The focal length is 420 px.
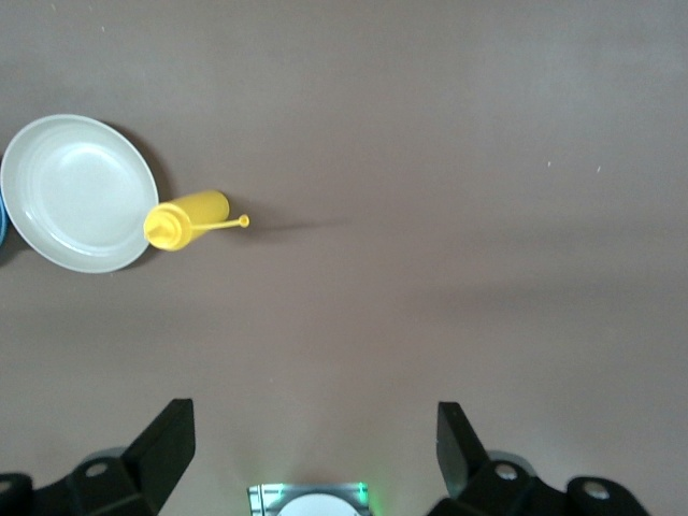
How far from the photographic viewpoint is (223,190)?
540 millimetres

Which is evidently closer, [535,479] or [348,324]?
[535,479]

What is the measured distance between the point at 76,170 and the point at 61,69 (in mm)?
120

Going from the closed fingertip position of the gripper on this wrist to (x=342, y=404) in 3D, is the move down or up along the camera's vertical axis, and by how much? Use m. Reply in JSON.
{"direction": "down", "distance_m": 0.161}

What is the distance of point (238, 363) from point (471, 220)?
1.280 feet

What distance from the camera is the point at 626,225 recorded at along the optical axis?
0.549 meters

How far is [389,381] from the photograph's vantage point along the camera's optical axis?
62.0cm

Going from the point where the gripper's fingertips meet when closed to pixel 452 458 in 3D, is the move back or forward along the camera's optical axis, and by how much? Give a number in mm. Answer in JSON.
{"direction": "back", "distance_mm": 37}

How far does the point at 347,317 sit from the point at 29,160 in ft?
1.502

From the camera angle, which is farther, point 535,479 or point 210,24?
point 210,24

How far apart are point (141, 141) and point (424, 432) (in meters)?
0.580

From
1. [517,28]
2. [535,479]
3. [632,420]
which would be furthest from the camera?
[632,420]

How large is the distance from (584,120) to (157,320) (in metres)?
0.630

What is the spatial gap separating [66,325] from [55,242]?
0.426 feet

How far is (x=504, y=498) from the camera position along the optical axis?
0.095m

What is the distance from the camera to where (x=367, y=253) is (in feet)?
1.842

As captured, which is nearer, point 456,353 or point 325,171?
point 325,171

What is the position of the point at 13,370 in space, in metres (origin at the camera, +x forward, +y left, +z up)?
(0.622, 0.503, -0.167)

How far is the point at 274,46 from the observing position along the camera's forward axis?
1.611 feet

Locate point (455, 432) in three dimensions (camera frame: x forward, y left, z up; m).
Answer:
(0.124, -0.032, -0.052)

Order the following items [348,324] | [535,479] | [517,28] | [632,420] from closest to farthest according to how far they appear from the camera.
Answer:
[535,479] < [517,28] < [348,324] < [632,420]

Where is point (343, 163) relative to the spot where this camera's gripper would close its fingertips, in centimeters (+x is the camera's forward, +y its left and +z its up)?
(36.4, -0.7, 18.1)

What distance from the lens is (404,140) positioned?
52.0 cm

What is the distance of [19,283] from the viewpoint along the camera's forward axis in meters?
0.583

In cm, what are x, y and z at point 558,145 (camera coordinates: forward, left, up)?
(52.0, -26.7, 14.4)

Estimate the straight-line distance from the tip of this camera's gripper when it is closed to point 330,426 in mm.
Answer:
520

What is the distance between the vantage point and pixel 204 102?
51.0cm
